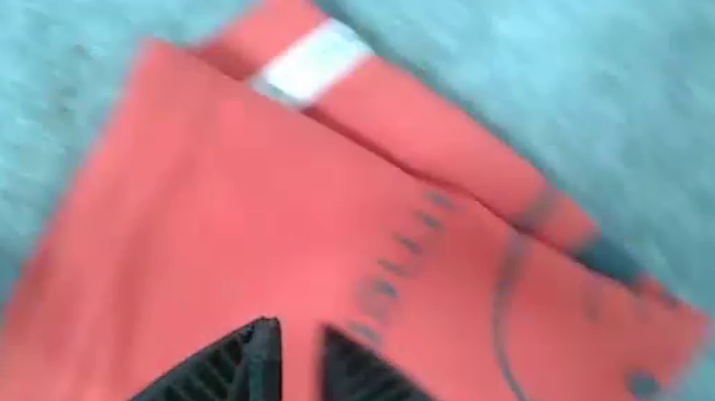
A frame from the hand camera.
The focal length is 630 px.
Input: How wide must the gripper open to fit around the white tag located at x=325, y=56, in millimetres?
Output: 16mm
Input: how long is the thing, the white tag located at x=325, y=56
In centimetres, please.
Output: 3.0cm
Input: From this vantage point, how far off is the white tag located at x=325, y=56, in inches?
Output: 7.1in
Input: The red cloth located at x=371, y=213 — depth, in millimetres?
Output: 187mm
